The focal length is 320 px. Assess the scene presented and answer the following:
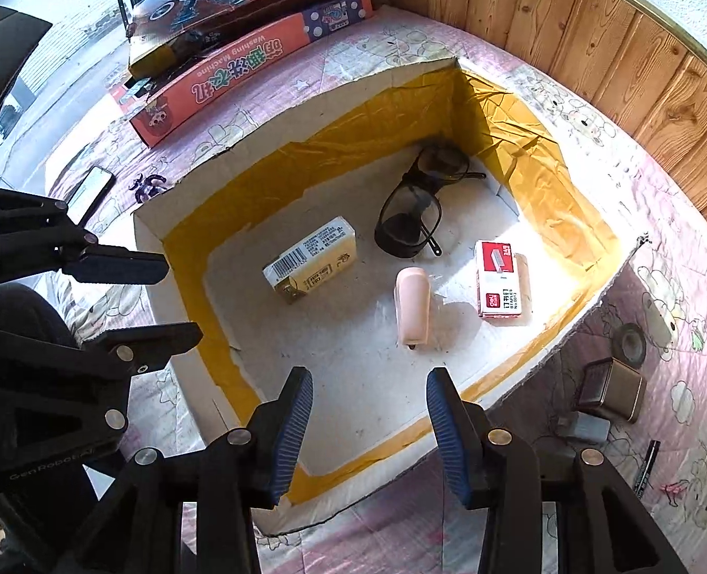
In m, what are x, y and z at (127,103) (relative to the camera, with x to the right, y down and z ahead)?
(-0.354, -0.284, 0.349)

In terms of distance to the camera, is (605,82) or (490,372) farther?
(605,82)

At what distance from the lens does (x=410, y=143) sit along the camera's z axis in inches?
12.20

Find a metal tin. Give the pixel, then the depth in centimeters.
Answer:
[614, 390], 19.3 centimeters

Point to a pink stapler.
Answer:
[412, 306]

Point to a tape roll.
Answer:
(632,343)

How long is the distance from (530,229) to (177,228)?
321 mm

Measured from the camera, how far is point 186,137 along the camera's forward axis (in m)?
0.381

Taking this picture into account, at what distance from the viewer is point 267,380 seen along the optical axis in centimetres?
26.0

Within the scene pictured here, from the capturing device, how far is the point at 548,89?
374 mm

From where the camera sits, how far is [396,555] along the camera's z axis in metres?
0.201

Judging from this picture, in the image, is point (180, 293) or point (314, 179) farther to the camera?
point (314, 179)

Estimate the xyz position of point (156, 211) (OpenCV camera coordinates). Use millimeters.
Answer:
(-142, -55, 197)

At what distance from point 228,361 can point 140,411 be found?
130mm

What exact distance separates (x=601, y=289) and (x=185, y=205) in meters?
0.287

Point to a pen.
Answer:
[648,464]

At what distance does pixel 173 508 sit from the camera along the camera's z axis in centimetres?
5.5

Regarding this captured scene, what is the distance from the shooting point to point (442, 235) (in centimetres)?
29.6

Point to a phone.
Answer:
[92, 190]

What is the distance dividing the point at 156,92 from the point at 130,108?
4.7 cm

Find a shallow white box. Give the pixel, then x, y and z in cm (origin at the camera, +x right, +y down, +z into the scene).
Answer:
(150,230), at (-15.1, -4.3, 20.4)

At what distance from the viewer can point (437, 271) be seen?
286mm

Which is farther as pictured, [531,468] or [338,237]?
[338,237]
